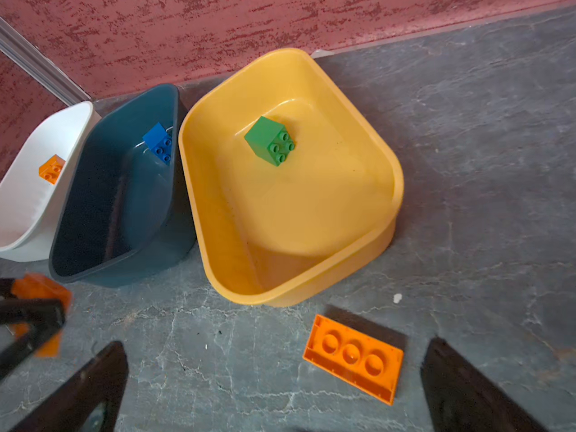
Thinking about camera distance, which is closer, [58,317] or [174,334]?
[58,317]

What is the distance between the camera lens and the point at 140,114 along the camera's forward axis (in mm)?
422

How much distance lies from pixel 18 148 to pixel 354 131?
2.224 ft

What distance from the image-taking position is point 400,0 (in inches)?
13.51

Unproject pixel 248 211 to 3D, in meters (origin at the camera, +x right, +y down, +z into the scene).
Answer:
(-0.043, -0.006, 0.324)

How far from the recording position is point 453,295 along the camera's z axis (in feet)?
0.76

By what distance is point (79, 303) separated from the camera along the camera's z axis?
0.37m

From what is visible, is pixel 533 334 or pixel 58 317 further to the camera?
pixel 533 334

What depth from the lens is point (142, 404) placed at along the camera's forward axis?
0.930ft

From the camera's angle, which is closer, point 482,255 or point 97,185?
point 482,255

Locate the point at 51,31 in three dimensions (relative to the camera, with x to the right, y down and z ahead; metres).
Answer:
(-0.433, -0.315, 0.504)

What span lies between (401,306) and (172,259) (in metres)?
0.22

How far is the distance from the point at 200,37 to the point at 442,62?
34.5 centimetres

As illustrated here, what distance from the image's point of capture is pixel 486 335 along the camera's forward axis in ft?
0.70

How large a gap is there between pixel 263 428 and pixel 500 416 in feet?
0.70

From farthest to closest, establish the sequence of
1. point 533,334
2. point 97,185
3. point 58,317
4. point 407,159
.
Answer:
point 97,185
point 407,159
point 533,334
point 58,317

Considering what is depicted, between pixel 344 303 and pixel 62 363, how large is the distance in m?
0.32

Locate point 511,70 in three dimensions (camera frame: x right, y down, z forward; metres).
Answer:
(0.206, -0.127, 0.283)

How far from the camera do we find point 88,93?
0.65m

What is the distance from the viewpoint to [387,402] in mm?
208

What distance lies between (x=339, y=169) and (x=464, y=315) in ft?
0.50

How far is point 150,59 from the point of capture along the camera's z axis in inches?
20.13

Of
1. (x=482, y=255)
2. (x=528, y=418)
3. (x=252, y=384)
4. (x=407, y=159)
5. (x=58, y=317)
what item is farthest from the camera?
(x=407, y=159)
